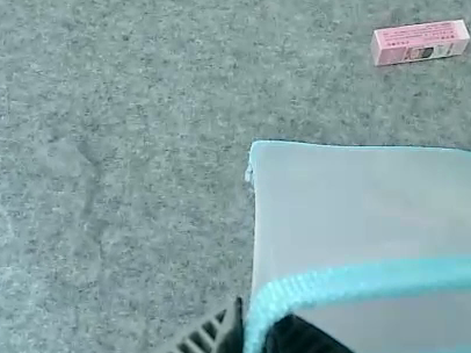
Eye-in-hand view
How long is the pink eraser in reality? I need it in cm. approx. 5.7 cm
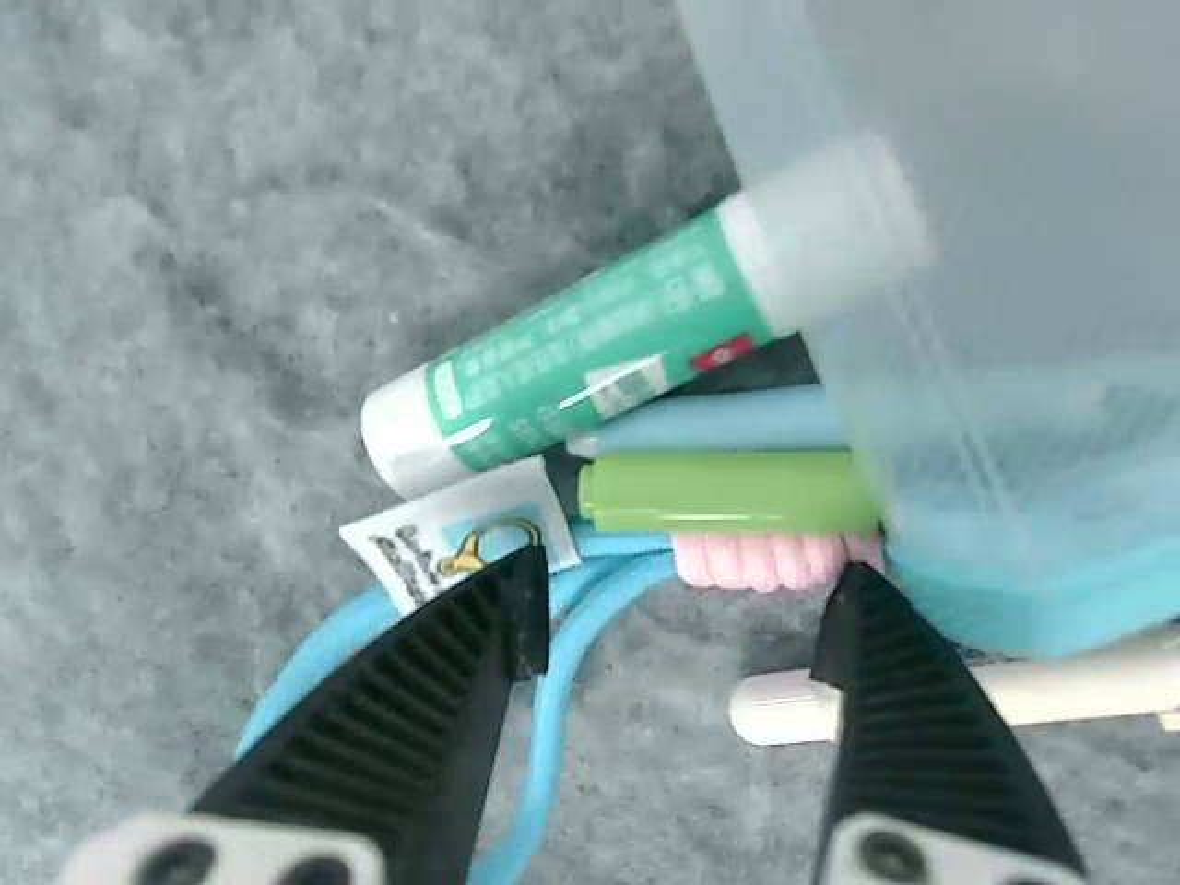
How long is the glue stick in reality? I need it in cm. approx. 9.1 cm
